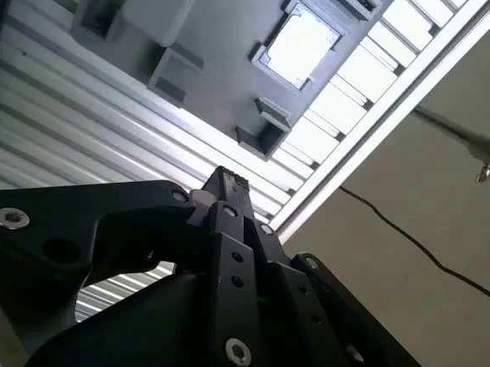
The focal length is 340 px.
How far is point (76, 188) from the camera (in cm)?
9.0
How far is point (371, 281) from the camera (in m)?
1.632
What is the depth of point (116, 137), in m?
0.346
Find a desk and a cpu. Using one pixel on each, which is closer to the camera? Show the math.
Desk: at (72, 158), depth ≈ 35.7 cm
Cpu: at (301, 48), depth ≈ 28.5 cm
Compare the depths: 28.5 < 35.7
Closer: cpu
